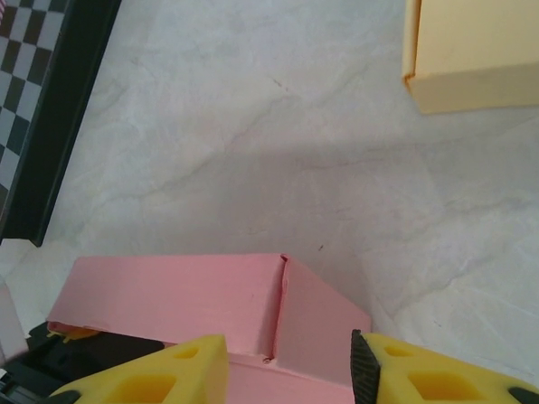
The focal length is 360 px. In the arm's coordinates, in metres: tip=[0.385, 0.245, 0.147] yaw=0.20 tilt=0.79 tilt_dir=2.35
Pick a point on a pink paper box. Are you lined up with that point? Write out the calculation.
Pink paper box: at (286, 324)
Where the gripper would land if lowered straight down: (401, 312)
Gap right in the picture ~ -0.020 m
Gap up in the picture ~ 0.003 m
Picture right, in the arm's axes = (cos(yaw), sin(yaw)) = (cos(0.20), sin(0.20)) = (0.980, 0.199)
Picture up, in the arm's axes = (-sin(yaw), cos(yaw)) = (-0.199, 0.980)
Move = gap right * picture right + gap up * picture up = -0.020 * (0.980, 0.199) + 0.003 * (-0.199, 0.980) = (-0.020, -0.001) m
New position = tip + move = (0.385, 0.245) + (-0.020, -0.001) = (0.365, 0.244) m
Distance to move = sqrt((-0.020)**2 + (-0.001)**2) = 0.02002 m
Lined up (within 0.02 m)? 0.02002 >= 0.02, so no
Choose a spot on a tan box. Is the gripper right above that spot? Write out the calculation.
Tan box: at (477, 53)
Where the gripper would land if lowered straight down: (401, 312)
Gap right in the picture ~ 0.053 m
Gap up in the picture ~ 0.121 m
Picture right, in the arm's axes = (cos(yaw), sin(yaw)) = (cos(0.20), sin(0.20)) = (0.980, 0.199)
Picture up, in the arm's axes = (-sin(yaw), cos(yaw)) = (-0.199, 0.980)
Move = gap right * picture right + gap up * picture up = 0.053 * (0.980, 0.199) + 0.121 * (-0.199, 0.980) = (0.028, 0.129) m
New position = tip + move = (0.385, 0.245) + (0.028, 0.129) = (0.413, 0.374) m
Distance to move = sqrt(0.028**2 + 0.129**2) = 0.132 m
Lined up (within 0.02 m)? 0.132 >= 0.02, so no
